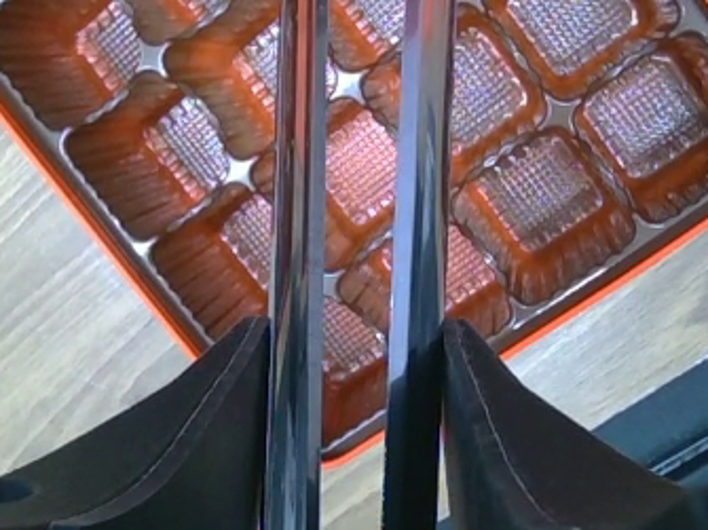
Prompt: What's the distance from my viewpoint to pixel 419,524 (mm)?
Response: 125

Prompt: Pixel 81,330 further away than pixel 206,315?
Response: yes

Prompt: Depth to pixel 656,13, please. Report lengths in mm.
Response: 251

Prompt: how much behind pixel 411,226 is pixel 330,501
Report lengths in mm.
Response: 203

